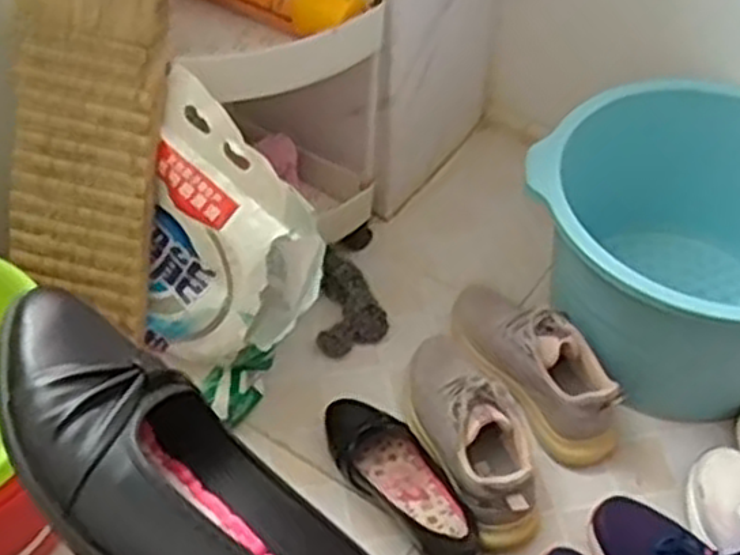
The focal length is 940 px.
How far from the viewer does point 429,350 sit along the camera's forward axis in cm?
105.4

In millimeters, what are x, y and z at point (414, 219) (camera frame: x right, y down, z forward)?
(68, -88, 1439)

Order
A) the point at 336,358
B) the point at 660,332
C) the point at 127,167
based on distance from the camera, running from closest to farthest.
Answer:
the point at 127,167
the point at 660,332
the point at 336,358

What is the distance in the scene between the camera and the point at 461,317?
1.110 m

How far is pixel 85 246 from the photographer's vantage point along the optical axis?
915 millimetres

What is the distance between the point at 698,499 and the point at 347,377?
1.332ft

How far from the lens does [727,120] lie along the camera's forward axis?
1.095 meters

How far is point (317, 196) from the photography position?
3.982 feet

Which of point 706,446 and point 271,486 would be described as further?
point 706,446

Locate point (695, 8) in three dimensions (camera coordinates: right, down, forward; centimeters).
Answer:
(38.7, -31.9, 109.9)

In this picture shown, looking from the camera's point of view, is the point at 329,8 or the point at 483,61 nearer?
the point at 329,8

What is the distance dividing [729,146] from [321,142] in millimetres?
503

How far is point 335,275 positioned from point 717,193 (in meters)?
0.491

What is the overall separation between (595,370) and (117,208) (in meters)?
0.513

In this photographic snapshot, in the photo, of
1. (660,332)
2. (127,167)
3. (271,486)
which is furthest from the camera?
(660,332)

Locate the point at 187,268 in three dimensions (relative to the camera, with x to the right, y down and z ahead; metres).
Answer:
(-0.176, -0.009, 0.921)

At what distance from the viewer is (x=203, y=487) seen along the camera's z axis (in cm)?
41.0

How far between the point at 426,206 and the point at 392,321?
1.165ft

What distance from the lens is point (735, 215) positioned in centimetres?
116.8

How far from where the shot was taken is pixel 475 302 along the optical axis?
1.113m

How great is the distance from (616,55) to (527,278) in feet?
1.032

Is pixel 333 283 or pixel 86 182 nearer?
pixel 86 182

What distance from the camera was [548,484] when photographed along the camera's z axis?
39.05 inches
